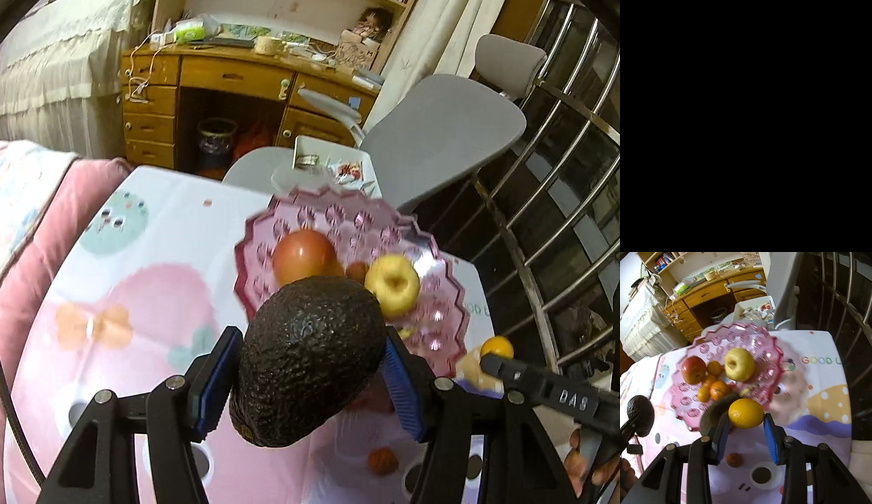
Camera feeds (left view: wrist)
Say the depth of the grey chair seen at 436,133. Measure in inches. 20.5
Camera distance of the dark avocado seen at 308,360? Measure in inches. 3.2
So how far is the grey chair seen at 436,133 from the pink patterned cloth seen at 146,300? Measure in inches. 25.3
